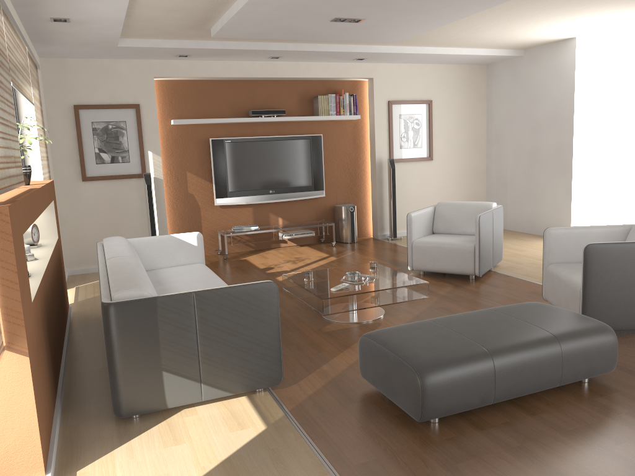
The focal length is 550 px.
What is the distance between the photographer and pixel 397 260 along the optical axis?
21.6 feet

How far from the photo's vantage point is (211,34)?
5.49 m

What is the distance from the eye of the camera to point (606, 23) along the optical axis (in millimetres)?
6171

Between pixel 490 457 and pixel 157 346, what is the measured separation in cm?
168

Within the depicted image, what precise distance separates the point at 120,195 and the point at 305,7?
3463 millimetres

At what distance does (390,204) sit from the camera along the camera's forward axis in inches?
312

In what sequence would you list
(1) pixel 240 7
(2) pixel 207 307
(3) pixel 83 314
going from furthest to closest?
(3) pixel 83 314
(1) pixel 240 7
(2) pixel 207 307

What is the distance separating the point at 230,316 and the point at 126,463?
2.80 ft

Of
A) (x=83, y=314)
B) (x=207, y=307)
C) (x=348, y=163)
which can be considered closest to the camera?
(x=207, y=307)

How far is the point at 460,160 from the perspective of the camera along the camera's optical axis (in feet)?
27.9

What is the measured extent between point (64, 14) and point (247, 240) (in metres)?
3.68

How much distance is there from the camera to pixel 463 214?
596cm

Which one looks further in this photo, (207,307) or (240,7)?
(240,7)

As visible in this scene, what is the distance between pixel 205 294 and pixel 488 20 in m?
4.50

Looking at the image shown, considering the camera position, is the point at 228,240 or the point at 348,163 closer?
the point at 228,240

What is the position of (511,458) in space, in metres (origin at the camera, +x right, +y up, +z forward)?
(0.84, -0.96, 2.38)

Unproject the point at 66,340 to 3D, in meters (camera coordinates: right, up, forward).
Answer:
(-1.84, -0.75, 4.03)

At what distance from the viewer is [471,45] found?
282 inches

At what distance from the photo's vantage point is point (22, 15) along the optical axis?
4.37 meters

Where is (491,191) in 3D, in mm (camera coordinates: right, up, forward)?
(2738, 737, 8656)

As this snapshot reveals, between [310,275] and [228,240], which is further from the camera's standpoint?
[228,240]

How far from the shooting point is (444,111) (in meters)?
8.28

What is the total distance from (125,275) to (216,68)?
14.7 ft
